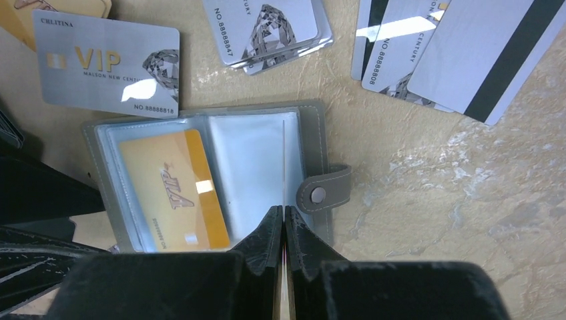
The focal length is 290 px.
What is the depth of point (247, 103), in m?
0.181
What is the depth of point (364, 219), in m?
0.193
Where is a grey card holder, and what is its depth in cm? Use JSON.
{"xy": [264, 139], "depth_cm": 17.8}
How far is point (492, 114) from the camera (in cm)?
15.8
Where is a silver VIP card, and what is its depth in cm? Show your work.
Pixel: (109, 59)
Edges: (37, 55), (179, 74)
Apparent size = √((179 − 37)² + (74 − 55)²) = 143 px
Actual size ≈ 9.0 cm
Depth = focal length × actual size ÷ apparent size = 290 × 9.0 ÷ 143 = 18.3 cm
